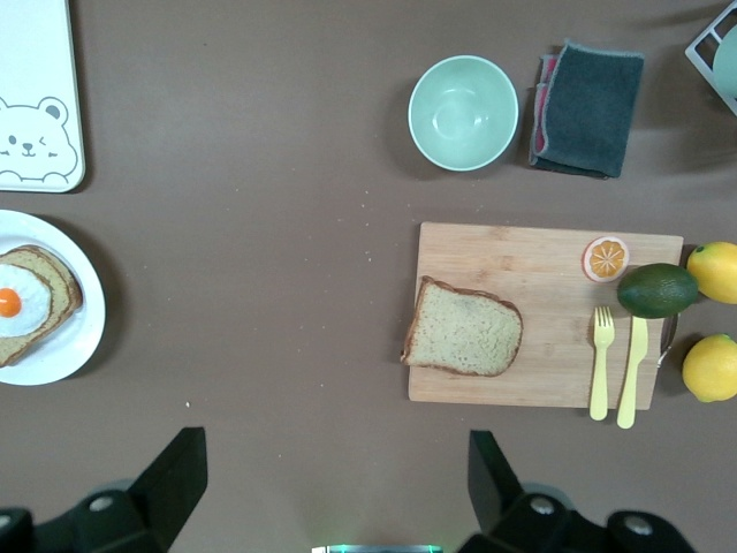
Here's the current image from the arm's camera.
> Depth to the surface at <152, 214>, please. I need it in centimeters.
56.0 cm
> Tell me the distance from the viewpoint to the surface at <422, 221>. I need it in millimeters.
562 mm
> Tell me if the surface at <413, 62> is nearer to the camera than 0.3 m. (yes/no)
no
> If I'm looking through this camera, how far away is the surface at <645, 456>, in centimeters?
62.9 cm
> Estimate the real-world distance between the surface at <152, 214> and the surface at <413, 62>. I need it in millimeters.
372 mm
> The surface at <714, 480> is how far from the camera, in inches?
25.1 in
